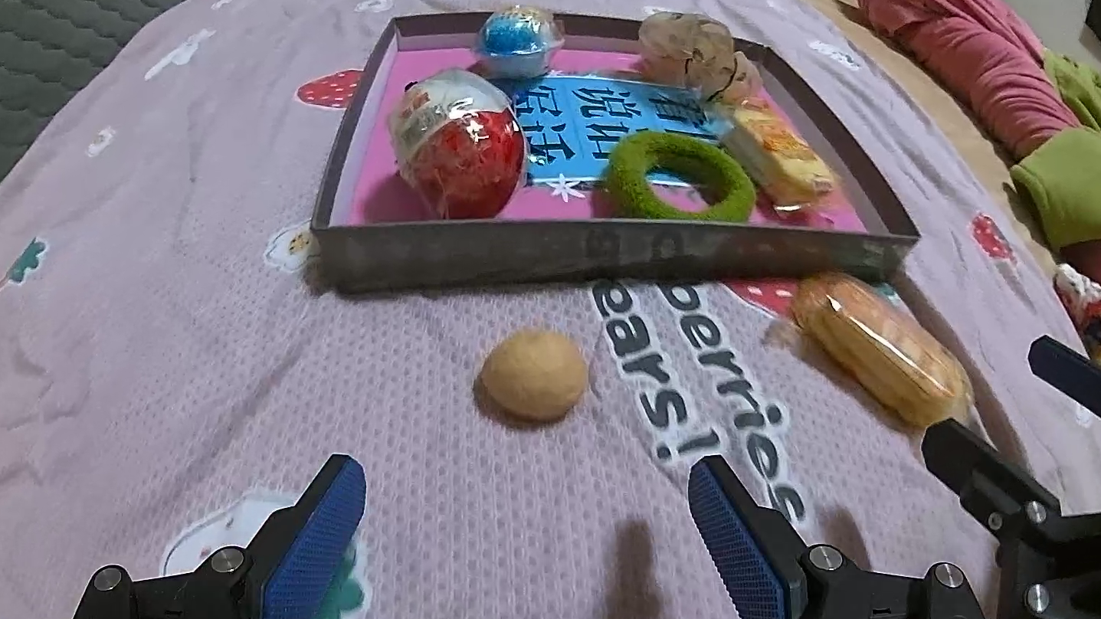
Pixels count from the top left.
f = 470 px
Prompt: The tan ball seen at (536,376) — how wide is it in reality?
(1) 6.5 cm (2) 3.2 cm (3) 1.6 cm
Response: (2)

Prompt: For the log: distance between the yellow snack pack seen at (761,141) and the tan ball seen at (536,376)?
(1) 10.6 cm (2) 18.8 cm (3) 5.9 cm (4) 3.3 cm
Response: (2)

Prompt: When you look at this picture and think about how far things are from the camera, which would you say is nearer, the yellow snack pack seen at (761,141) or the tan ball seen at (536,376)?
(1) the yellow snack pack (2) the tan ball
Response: (2)

